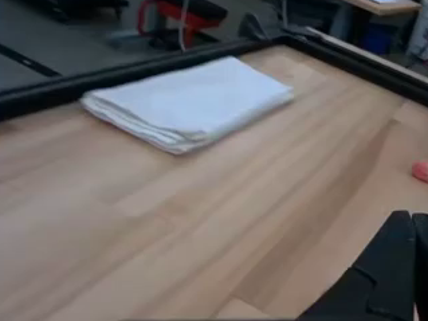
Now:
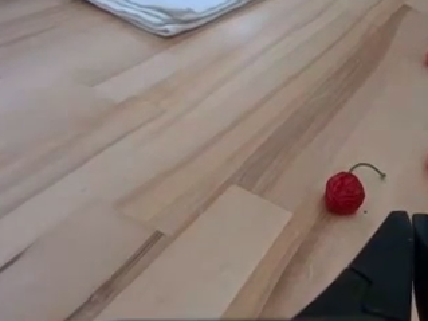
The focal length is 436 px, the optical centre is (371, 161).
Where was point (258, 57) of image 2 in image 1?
[260, 172]
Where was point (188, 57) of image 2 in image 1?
[197, 174]
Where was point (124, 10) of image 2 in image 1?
[142, 131]
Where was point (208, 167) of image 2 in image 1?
[213, 281]
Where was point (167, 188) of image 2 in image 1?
[175, 303]
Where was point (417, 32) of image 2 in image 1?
[404, 145]
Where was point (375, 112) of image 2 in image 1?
[365, 223]
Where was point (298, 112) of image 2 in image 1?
[295, 225]
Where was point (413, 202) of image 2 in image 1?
hidden
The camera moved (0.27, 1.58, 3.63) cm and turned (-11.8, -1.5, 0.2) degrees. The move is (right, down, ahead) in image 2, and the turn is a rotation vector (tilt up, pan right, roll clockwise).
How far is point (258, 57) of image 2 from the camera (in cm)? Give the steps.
Same point in image 1: (260, 172)
Lens distortion: small
With the camera's turn undone = (260, 172) rotated by (11.8, 1.5, -0.2) degrees = (270, 82)
Parallax in y = 82 - 57 = 25 px
Pixels from centre = 82 - 161 = -79 px
Depth = (focal length × move down - pixels from centre × move ahead) / parallax = (436 × 1.58 - (-79) × 3.63) / 25 = (688.88 - (-286.77)) / 25 = 975.65 / 25 = 39.0 cm
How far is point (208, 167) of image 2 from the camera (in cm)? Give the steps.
Same point in image 1: (213, 281)
Lens distortion: small
With the camera's turn undone = (213, 281) rotated by (11.8, 1.5, -0.2) degrees = (231, 188)
Parallax in x = 231 - 208 = 23 px
Pixels from centre = 231 - 371 = -140 px
Depth = (focal length × move right - pixels from centre × move ahead) / parallax = (436 × 0.27 - (-140) × 3.63) / 23 = (117.72 - (-508.2)) / 23 = 625.92 / 23 = 27.2 cm
